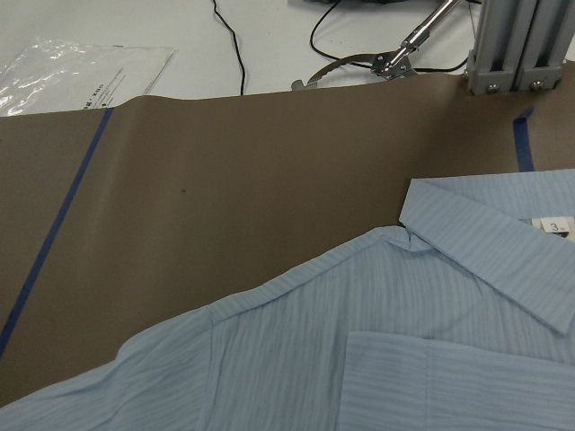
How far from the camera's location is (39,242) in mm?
377

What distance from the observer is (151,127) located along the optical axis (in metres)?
0.426

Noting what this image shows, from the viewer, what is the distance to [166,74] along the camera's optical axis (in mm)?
653

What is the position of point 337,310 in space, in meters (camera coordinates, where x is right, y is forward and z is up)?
(0.033, 0.282, -0.065)

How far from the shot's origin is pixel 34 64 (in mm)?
758

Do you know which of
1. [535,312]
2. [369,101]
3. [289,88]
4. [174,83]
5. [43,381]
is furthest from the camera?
[174,83]

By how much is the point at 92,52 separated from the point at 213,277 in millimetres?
607

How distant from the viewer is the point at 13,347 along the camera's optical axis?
1.065 feet

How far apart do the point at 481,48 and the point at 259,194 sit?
0.206 meters

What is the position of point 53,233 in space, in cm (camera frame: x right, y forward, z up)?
(-21.5, 37.9, -1.7)

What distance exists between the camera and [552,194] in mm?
291

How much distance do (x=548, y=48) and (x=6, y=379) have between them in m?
0.476

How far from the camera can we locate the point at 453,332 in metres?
0.259

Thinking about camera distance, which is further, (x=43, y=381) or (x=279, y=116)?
(x=279, y=116)

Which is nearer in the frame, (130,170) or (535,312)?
(535,312)

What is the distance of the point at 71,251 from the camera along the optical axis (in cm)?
36.2

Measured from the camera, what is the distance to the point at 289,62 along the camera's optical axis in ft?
1.974

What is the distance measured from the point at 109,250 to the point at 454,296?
275 millimetres

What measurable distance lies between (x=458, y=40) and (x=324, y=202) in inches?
14.30

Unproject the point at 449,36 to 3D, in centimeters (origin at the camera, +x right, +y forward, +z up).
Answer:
(21.5, 55.4, 23.8)

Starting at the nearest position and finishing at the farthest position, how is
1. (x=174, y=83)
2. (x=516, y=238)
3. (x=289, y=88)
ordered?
(x=516, y=238), (x=289, y=88), (x=174, y=83)

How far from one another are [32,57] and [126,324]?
2.268 feet

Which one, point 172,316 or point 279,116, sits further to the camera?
point 279,116
